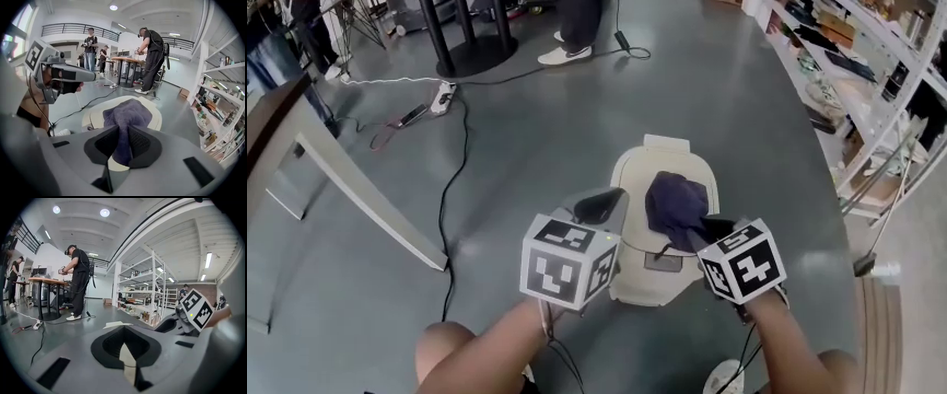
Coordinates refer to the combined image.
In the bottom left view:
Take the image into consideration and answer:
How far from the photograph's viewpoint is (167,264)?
265.6 cm

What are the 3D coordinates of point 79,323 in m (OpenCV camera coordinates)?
(-0.827, 0.508, 0.878)

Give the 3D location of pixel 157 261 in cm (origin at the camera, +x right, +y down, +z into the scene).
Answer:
(94.4, -95.1, 131.3)

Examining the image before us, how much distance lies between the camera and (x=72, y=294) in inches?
34.91

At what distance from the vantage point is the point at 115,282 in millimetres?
2808

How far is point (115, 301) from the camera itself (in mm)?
2784

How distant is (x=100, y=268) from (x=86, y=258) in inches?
166.10

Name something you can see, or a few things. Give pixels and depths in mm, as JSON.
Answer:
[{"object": "bin", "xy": [115, 324], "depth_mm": 338}]

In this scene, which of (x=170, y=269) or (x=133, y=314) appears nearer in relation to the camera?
(x=133, y=314)

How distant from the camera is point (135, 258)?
2699mm

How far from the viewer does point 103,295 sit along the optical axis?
228.13 inches

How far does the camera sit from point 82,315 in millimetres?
1200

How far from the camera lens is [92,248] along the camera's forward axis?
486.9cm

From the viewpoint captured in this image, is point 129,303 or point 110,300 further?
point 110,300

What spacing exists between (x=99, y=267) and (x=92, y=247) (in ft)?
10.134

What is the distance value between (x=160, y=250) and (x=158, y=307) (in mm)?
2487

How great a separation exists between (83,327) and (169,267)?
4819mm

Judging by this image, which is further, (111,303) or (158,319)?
(111,303)
